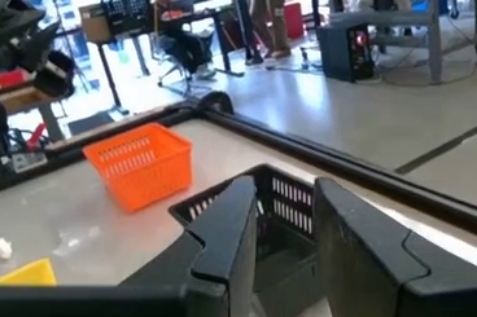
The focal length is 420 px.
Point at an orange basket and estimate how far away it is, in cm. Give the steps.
Position in the image: (132, 171)
Opposite edges: (105, 181), (190, 143)
Size in pixels = sqrt((190 - 105)**2 + (181 - 143)**2) = 93 px
True size ~ 11.2 cm
Depth = focal length * true size / size in pixels = 420 * 11.2 / 93 = 50.6 cm
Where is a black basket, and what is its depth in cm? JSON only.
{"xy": [288, 287], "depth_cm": 28.6}
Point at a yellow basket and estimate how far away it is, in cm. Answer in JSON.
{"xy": [35, 274], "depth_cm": 33.8}
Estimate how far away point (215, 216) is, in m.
0.08
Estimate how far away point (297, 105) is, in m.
3.00
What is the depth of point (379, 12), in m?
2.95
